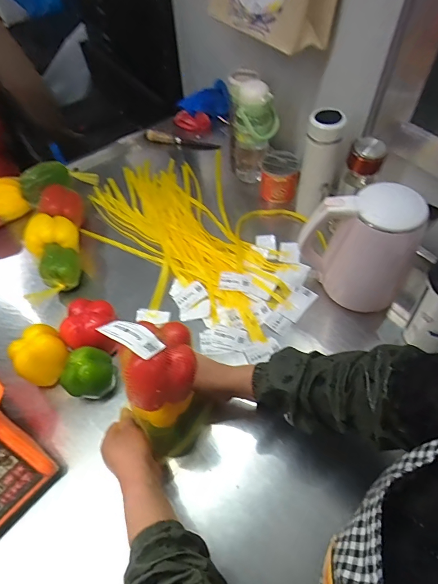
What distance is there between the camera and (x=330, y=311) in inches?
27.49

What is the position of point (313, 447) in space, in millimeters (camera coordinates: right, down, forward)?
(145, 238, 562)

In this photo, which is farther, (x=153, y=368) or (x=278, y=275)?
(x=278, y=275)

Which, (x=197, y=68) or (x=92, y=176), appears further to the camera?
(x=197, y=68)

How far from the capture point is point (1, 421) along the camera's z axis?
523 millimetres

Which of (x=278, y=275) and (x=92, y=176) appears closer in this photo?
(x=278, y=275)

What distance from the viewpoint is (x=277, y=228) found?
0.901 m

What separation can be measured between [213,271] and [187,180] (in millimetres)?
345

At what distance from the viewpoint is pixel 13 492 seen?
511mm

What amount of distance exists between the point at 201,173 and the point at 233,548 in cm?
127.7

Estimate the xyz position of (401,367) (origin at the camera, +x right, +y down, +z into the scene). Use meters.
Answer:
(0.204, 0.084, 0.410)

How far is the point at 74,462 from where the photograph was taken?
59.0 centimetres

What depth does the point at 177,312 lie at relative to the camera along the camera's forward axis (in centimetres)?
71.6

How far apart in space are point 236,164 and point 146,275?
435 millimetres

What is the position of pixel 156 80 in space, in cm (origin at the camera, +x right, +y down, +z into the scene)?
(-20.6, -70.2, 121.7)

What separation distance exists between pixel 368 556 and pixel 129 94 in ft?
4.931

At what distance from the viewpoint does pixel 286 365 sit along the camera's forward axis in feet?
1.621

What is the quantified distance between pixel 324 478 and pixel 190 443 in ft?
0.673

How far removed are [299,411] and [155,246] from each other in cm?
49.2

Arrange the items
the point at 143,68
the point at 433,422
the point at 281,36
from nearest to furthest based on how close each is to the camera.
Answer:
the point at 433,422 < the point at 281,36 < the point at 143,68

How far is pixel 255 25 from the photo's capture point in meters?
0.718

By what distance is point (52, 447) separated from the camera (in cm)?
60.2

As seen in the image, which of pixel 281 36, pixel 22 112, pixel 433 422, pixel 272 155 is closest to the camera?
pixel 433 422
